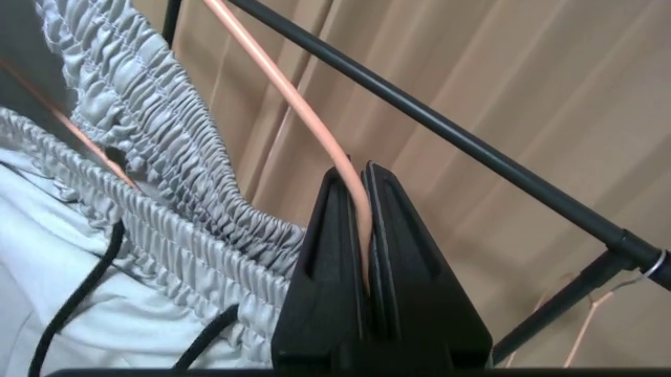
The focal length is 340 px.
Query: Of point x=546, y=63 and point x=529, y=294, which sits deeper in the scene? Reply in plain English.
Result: Point x=529, y=294, I'd say.
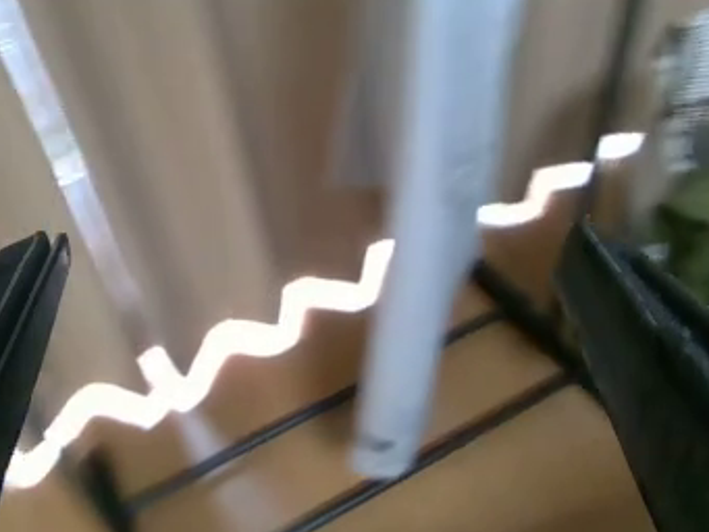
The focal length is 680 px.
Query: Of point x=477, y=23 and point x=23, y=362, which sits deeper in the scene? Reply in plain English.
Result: Point x=477, y=23, I'd say.
